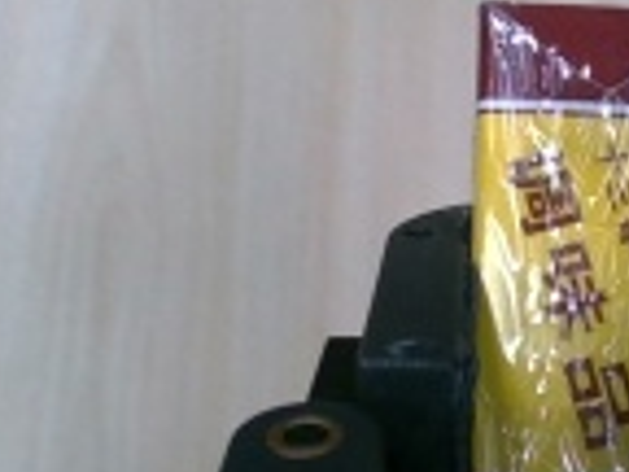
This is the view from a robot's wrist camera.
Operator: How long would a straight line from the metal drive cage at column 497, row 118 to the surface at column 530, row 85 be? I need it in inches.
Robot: not visible
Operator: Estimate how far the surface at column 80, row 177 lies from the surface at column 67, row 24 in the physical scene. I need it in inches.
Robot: 1.9 in
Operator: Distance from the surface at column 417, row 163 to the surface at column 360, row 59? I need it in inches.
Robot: 1.5 in
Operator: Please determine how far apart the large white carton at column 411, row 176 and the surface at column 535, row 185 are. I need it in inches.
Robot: not in view
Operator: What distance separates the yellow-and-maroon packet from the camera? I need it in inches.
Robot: 3.3 in
